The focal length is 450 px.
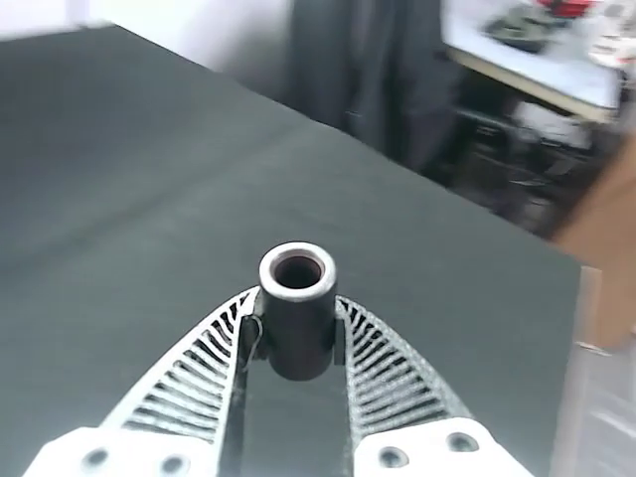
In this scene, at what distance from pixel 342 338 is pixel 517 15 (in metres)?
1.121

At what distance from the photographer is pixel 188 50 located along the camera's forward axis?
730 mm

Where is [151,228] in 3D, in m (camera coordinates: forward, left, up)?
(0.297, 0.106, 0.002)

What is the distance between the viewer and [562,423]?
9.95 inches

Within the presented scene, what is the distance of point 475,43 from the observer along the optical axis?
0.884 metres

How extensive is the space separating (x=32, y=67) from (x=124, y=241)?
0.255 metres

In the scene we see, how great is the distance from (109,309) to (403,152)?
59.5cm

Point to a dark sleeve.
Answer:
[296, 288]

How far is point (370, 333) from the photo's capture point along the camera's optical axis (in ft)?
0.368

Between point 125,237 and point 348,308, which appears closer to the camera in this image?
point 348,308

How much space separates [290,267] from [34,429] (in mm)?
150

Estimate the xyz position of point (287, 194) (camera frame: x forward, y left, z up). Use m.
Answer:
(0.359, 0.020, 0.030)

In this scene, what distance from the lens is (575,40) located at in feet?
3.758

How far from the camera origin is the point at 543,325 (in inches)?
12.14

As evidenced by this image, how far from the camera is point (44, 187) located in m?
0.303

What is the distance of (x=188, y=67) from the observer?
50.1cm

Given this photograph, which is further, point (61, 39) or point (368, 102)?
point (368, 102)

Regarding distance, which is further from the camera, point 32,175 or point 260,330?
point 32,175
